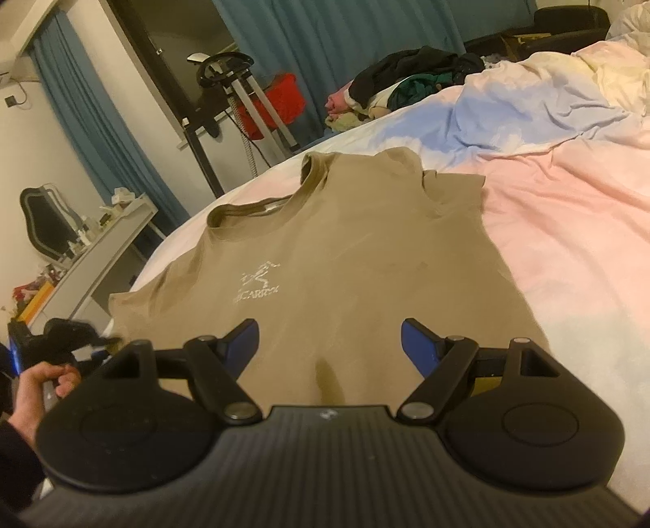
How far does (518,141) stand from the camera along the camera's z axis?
317 millimetres

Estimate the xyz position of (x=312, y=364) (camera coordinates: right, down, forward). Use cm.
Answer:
(-1.3, 8.5, 21.9)

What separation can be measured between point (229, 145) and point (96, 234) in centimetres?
98.6

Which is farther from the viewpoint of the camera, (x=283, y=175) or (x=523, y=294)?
(x=283, y=175)

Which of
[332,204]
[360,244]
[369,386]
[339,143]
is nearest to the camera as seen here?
[369,386]

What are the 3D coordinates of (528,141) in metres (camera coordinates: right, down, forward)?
(0.252, -0.142, 0.306)

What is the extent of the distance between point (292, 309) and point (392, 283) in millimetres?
98

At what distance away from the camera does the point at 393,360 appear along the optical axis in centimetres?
19.3

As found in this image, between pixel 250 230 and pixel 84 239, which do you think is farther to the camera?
pixel 84 239

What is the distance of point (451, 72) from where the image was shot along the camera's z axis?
1.048m

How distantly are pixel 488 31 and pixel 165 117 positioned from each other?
205.3 centimetres

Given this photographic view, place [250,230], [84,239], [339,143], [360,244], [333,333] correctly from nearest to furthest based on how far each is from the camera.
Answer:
1. [333,333]
2. [360,244]
3. [250,230]
4. [339,143]
5. [84,239]

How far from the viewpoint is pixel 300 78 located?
1405mm

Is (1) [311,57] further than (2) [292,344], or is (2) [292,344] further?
(1) [311,57]

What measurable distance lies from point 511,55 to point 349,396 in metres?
1.569

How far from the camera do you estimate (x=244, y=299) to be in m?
0.331

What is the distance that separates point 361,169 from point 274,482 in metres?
0.394

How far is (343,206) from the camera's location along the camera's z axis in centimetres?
37.1

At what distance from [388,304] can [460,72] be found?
1238 mm

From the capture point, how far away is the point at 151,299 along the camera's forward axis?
0.422m

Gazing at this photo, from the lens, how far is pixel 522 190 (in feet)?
0.865

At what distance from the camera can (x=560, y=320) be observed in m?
0.157

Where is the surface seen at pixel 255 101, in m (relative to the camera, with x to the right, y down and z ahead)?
(-0.321, -0.649, 1.155)
